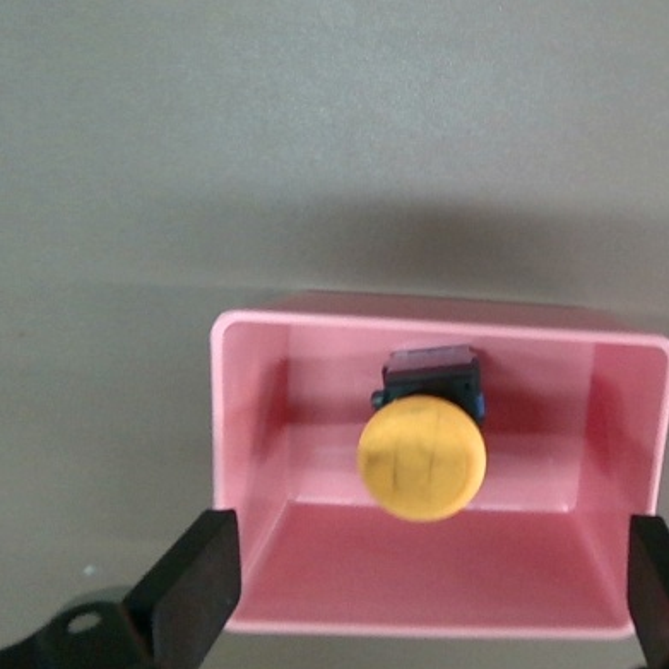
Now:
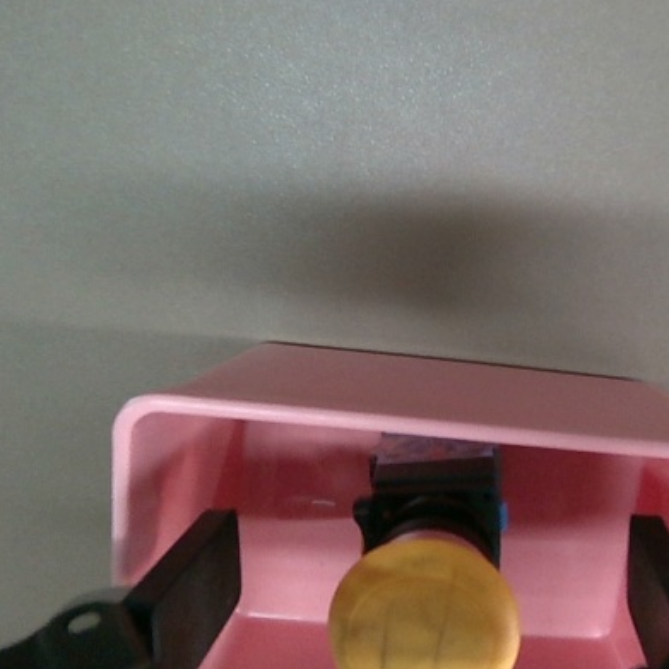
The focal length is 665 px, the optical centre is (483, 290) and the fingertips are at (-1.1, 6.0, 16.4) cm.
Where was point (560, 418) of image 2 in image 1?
[509, 322]
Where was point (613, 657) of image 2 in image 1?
[578, 525]
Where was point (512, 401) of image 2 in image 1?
[479, 316]
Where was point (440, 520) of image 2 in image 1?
[430, 392]
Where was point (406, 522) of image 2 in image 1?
[407, 394]
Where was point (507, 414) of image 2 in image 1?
[472, 321]
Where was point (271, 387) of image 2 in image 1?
[310, 306]
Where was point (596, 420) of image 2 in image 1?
[535, 323]
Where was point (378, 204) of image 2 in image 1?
[380, 182]
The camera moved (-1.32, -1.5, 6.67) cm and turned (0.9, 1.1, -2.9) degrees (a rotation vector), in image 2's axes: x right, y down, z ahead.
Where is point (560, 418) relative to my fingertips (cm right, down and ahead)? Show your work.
In image 1: (509, 322)
Lens distortion: small
Corrected for the turn = (509, 322) rotated by (-0.9, -1.1, 2.9) degrees = (494, 333)
Disparity in y = 333 - 418 = -85 px
Pixels from centre = 333 - 290 = 43 px
Depth = (focal length * move down - pixels from centre * move ahead) / disparity = (665 * (-1.5) - 43 * 6.67) / (-85) = (-997.5 - 286.81) / (-85) = -1284.31 / (-85) = 15.1 cm
Right of the camera = (x - centre x) * depth / focal length = (560 - 483) * 15.1 / 665 = 1.7 cm
Down from the camera = (y - centre y) * depth / focal length = (418 - 290) * 15.1 / 665 = 2.9 cm
From the fingertips = (right, down, depth) - fingertips = (1.7, 2.9, 15.1) - (-1.1, 6.0, 16.4) = (2.8, -3.1, -1.3) cm
Between the fingers? no
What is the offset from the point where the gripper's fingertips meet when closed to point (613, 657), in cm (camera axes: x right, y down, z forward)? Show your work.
In image 1: (578, 525)
Lens distortion: small
Corrected for the turn = (578, 525) rotated by (-0.9, -1.1, 2.9) degrees = (553, 540)
Disparity in y = 540 - 657 = -117 px
Pixels from centre = 540 - 290 = 250 px
Depth = (focal length * move down - pixels from centre * move ahead) / disparity = (665 * (-1.5) - 250 * 6.67) / (-117) = (-997.5 - 1667.5) / (-117) = -2665 / (-117) = 22.8 cm
Right of the camera ≈ 4.5 cm
Down from the camera ≈ 12.8 cm
From the fingertips = (right, down, depth) - fingertips = (4.5, 12.8, 22.8) - (-1.1, 6.0, 16.4) = (5.6, 6.8, 6.4) cm
Between the fingers? no
